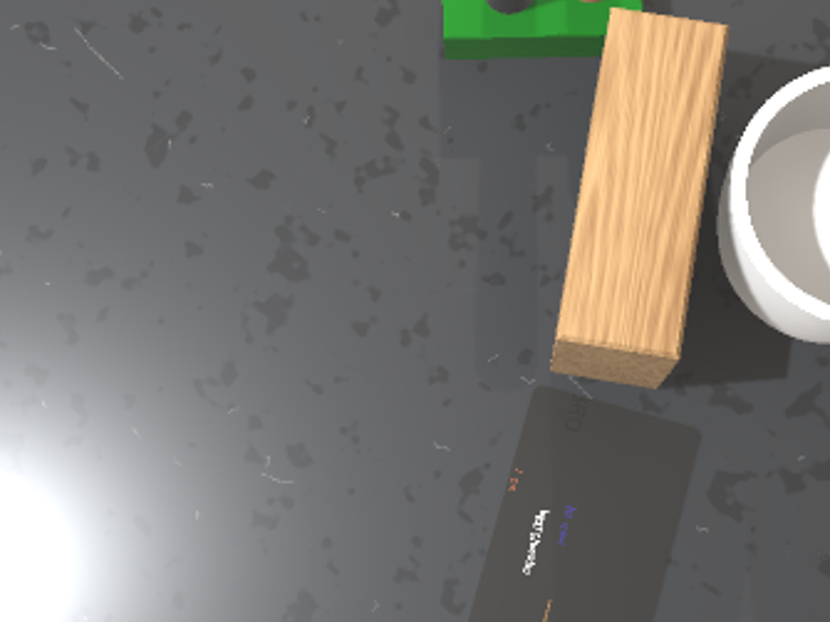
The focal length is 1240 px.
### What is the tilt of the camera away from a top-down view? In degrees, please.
13

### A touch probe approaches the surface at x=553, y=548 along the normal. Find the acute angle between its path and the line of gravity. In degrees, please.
0

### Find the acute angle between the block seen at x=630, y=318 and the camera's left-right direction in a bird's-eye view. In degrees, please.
80

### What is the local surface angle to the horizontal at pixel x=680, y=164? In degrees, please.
0

